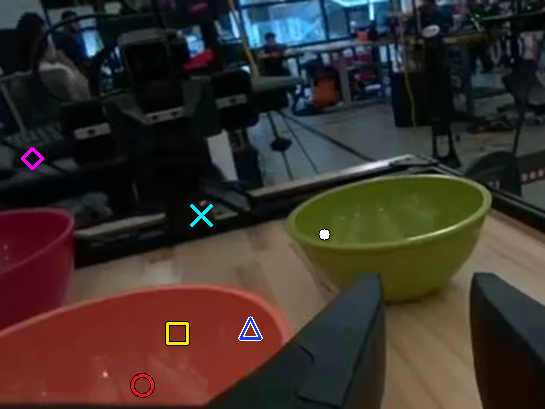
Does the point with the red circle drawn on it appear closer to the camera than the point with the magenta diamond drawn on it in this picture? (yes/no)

yes

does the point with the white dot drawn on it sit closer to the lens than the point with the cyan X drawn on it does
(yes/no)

yes

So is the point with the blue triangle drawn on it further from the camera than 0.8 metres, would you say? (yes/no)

no

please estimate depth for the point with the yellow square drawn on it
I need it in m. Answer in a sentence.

I'd say 0.358 metres.

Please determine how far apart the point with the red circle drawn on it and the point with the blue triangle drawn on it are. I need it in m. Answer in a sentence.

I get 0.082 metres.

